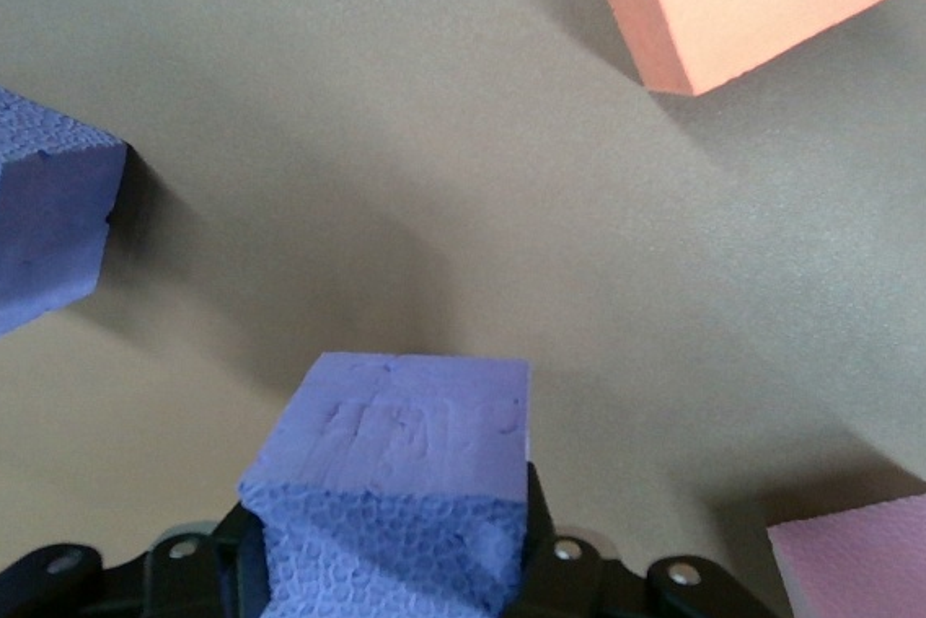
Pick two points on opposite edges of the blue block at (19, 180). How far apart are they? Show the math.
True span ≈ 7.6 cm
Endpoints: (19, 97), (19, 325)
Span in the image = 325 - 97 = 228 px
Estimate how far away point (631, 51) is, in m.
0.186
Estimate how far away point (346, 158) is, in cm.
20.9
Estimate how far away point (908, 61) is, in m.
0.181
